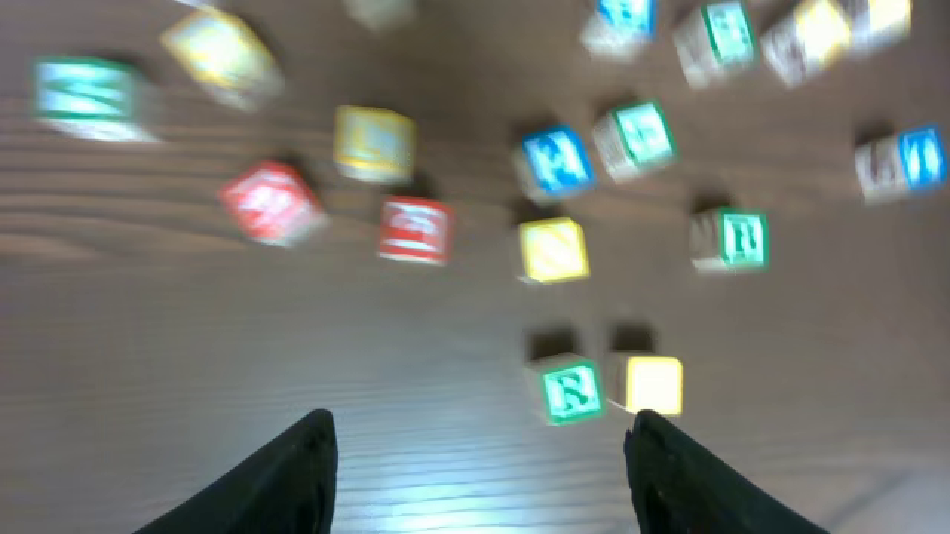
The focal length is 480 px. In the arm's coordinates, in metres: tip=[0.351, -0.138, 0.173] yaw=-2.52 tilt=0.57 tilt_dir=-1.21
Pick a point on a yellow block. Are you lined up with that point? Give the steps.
Yellow block: pixel (655, 371)
Where the gripper would land: (423, 355)
Error right in the image ≈ 0.124 m
Error up in the image ≈ -0.006 m
Image right, in the arm's axes = (cos(yaw), sin(yaw)) = (cos(-2.52), sin(-2.52)) = (-0.813, -0.582)
Image up, in the arm's axes = (-sin(yaw), cos(yaw)) = (0.582, -0.813)
Move = error right · image right + error up · image up = 0.124 · (-0.813, -0.582) + (-0.006) · (0.582, -0.813) = (-0.104, -0.067) m
Target = tip + move = (0.351, -0.138) + (-0.104, -0.067) = (0.247, -0.205) m
Length of the move = √((-0.104)² + (-0.067)²) = 0.124 m
Lined up (within 0.02 m)? 0.124 ≥ 0.02, so no
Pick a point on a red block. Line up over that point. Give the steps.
Red block: pixel (417, 220)
Where the gripper would land: (423, 355)
Error right in the image ≈ -0.006 m
Error up in the image ≈ 0.072 m
Image right, in the arm's axes = (cos(yaw), sin(yaw)) = (cos(-2.52), sin(-2.52)) = (-0.813, -0.582)
Image up, in the arm's axes = (-sin(yaw), cos(yaw)) = (0.582, -0.813)
Move = error right · image right + error up · image up = -0.006 · (-0.813, -0.582) + 0.072 · (0.582, -0.813) = (0.047, -0.055) m
Target = tip + move = (0.351, -0.138) + (0.047, -0.055) = (0.398, -0.193) m
Length of the move = √(0.047² + (-0.055)²) = 0.072 m
Lined up before the move (within 0.02 m)? 0.072 ≥ 0.02, so no
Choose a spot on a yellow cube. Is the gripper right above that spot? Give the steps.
Yellow cube: pixel (552, 236)
Where the gripper would land: (423, 355)
Error right in the image ≈ 0.066 m
Error up in the image ≈ 0.066 m
Image right, in the arm's axes = (cos(yaw), sin(yaw)) = (cos(-2.52), sin(-2.52)) = (-0.813, -0.582)
Image up, in the arm's axes = (-sin(yaw), cos(yaw)) = (0.582, -0.813)
Move = error right · image right + error up · image up = 0.066 · (-0.813, -0.582) + 0.066 · (0.582, -0.813) = (-0.015, -0.092) m
Target = tip + move = (0.351, -0.138) + (-0.015, -0.092) = (0.336, -0.230) m
Length of the move = √((-0.015)² + (-0.092)²) = 0.093 m
Lined up (within 0.02 m)? 0.093 ≥ 0.02, so no
